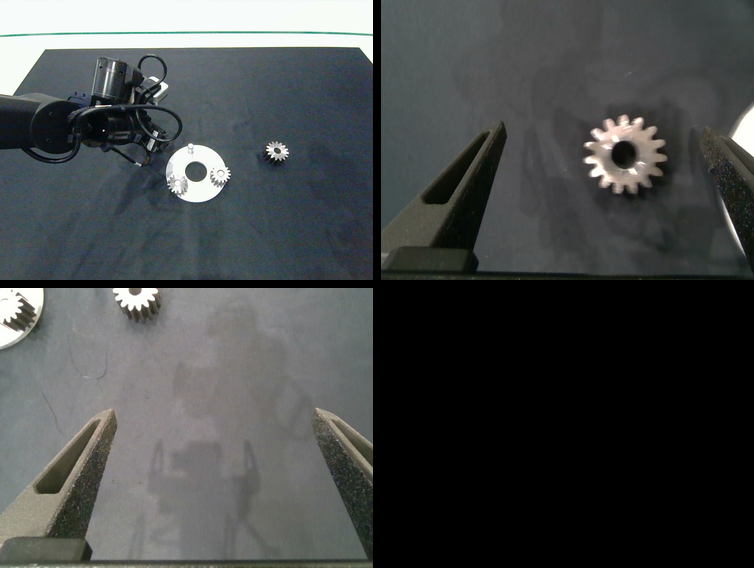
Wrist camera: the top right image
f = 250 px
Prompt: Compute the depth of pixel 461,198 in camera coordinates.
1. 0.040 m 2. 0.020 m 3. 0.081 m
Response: 3

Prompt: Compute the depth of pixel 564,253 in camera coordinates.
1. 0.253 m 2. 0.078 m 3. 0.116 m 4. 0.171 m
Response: 4

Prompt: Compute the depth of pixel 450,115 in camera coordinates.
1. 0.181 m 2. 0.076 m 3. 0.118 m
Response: 1

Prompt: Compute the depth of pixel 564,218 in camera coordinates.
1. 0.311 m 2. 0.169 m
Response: 2

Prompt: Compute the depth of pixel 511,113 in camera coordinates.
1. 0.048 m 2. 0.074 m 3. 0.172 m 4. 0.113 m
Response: 3

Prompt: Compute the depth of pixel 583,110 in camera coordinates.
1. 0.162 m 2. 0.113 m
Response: 1

